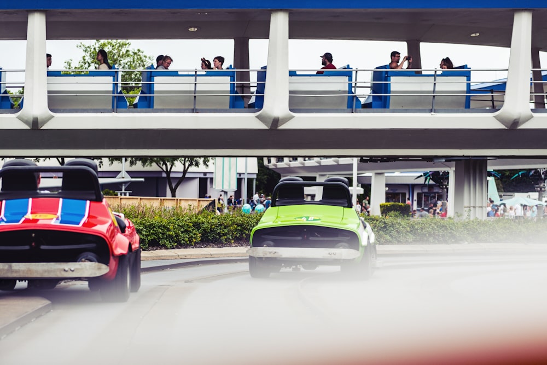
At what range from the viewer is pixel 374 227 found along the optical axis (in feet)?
91.7

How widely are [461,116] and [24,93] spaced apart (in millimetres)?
11952

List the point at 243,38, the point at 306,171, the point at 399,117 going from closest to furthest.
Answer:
the point at 399,117 < the point at 243,38 < the point at 306,171

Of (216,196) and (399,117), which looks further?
(216,196)

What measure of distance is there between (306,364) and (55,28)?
66.5 feet

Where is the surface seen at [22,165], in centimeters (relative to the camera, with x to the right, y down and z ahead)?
(-337, -23, 1045)

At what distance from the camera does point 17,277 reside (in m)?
9.46

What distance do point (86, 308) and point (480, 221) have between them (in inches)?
901

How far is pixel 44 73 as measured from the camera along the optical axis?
21.6 meters

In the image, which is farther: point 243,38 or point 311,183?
point 243,38

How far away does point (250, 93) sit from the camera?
984 inches

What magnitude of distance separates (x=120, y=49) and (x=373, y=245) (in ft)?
107

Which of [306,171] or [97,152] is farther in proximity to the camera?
[306,171]

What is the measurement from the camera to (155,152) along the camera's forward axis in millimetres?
22625

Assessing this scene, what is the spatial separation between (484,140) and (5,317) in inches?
673

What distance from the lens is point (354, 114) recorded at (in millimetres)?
21281

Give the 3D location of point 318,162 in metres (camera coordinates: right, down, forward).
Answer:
(3.97, -1.78, 68.50)

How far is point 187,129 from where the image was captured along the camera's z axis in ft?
70.5

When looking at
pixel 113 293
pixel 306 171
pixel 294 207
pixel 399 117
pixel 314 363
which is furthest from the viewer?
pixel 306 171

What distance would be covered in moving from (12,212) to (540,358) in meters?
6.42

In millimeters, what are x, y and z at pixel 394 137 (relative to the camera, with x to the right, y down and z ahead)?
(3437, -1294, 22188)

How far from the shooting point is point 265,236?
13.8 m

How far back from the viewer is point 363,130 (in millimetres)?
21594
